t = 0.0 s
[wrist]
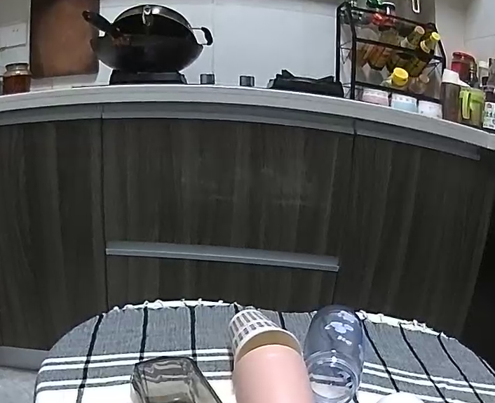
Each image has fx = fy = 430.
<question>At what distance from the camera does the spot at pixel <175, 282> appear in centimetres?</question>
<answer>106.8</answer>
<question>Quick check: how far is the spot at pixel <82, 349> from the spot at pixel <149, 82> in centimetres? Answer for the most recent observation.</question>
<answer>88.6</answer>
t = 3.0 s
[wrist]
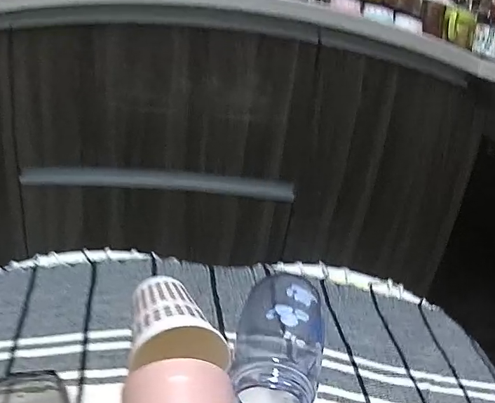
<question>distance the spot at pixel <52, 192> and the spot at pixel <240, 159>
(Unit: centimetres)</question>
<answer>40.5</answer>
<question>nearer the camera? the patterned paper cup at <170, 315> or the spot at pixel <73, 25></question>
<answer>patterned paper cup at <170, 315></answer>
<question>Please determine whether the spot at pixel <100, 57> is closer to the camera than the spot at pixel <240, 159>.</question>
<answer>yes</answer>
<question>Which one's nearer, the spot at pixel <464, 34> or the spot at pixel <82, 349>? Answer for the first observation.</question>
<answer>spot at pixel <82, 349></answer>
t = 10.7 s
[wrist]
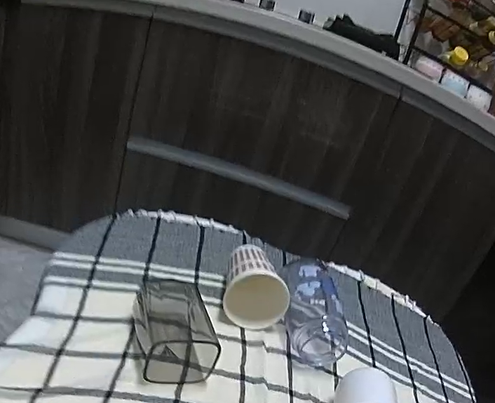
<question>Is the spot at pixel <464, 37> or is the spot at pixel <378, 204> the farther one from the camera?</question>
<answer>spot at pixel <464, 37></answer>
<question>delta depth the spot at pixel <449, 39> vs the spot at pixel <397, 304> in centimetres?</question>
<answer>65.0</answer>
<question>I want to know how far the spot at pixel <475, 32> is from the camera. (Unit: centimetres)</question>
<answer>122.0</answer>
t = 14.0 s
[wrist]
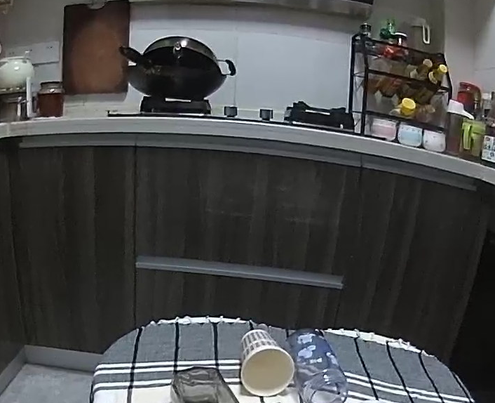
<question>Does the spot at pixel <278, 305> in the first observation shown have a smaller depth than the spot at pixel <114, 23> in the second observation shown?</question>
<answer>no</answer>
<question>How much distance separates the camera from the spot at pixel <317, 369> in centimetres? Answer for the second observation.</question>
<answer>28.7</answer>
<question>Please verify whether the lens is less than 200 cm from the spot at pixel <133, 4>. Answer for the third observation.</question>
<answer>yes</answer>
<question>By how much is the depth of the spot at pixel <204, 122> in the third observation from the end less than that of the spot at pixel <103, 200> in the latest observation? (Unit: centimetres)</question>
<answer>28.6</answer>
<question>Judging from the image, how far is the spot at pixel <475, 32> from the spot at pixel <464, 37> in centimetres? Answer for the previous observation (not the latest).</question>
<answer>4.9</answer>
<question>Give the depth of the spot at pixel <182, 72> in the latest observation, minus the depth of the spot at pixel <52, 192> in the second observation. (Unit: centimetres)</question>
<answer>40.0</answer>
